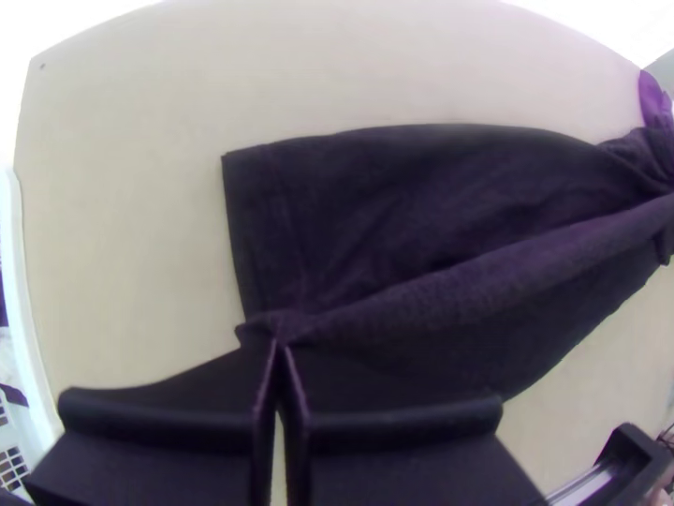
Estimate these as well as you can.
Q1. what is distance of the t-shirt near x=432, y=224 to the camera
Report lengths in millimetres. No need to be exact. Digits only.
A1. 201

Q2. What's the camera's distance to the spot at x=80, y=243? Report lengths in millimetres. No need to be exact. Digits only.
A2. 171

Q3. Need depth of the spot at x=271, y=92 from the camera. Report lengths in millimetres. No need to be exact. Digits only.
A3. 206

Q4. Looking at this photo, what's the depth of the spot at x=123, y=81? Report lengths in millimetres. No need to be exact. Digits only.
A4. 186

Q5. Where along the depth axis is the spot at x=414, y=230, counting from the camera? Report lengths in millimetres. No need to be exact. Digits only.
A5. 199

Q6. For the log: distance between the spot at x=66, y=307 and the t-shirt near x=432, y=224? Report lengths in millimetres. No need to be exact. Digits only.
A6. 256

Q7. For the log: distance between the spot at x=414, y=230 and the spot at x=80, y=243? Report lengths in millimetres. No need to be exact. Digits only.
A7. 226

